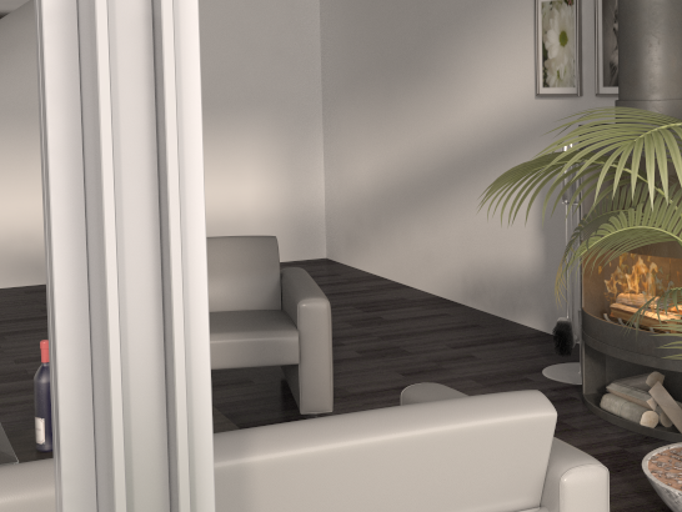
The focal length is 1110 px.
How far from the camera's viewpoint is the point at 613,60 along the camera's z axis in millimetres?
5599

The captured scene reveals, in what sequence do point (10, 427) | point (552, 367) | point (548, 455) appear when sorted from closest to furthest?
point (548, 455) → point (10, 427) → point (552, 367)

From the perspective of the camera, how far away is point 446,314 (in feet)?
22.9

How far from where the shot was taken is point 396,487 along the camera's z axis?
2549 mm

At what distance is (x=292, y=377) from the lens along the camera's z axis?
5.08 metres

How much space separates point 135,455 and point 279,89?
7342mm

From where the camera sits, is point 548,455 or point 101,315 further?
point 548,455

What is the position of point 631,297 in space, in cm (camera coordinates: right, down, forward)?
(124, 17, 483)

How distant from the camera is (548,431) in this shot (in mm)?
2669

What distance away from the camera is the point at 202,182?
173 cm

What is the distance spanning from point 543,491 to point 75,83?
1.62 metres

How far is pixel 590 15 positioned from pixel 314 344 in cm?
236

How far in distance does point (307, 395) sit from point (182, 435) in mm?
3155

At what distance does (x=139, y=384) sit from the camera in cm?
173

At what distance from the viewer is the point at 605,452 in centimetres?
441

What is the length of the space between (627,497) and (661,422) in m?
0.80

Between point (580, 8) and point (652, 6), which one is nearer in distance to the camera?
point (652, 6)

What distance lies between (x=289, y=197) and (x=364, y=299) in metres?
1.82

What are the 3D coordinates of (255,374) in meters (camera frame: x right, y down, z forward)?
(-0.43, 0.59, 5.66)

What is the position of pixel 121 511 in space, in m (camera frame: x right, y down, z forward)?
(-0.33, 0.38, 1.69)

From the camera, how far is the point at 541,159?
365 cm

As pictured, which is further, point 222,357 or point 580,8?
point 580,8

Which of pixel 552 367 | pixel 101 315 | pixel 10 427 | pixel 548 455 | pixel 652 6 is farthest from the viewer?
pixel 552 367
